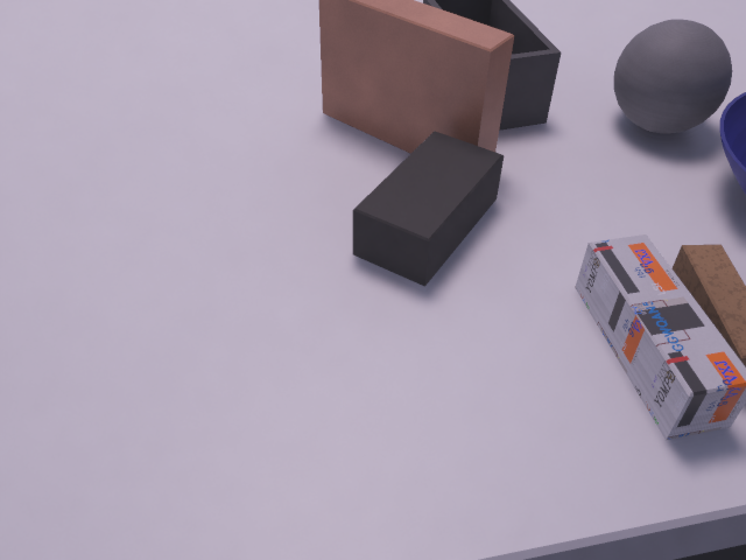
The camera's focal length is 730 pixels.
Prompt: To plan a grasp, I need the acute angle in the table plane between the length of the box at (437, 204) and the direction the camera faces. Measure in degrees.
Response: about 31°

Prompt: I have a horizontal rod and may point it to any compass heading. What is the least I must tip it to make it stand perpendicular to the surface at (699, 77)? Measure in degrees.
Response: about 28°

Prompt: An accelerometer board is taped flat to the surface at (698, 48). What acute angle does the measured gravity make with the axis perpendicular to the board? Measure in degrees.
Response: about 33°

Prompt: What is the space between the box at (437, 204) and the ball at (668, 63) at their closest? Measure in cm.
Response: about 8.9 centimetres

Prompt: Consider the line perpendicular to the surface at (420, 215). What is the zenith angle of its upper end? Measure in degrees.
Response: about 0°

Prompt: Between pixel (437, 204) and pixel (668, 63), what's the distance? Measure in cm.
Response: about 14.6 centimetres

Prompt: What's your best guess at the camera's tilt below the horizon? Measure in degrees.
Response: about 44°

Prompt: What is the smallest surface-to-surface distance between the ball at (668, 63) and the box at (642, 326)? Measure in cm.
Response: about 10.1 centimetres

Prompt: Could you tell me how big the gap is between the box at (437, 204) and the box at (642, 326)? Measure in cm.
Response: about 5.3 centimetres

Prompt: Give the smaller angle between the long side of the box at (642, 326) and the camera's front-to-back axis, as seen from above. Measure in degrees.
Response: about 14°

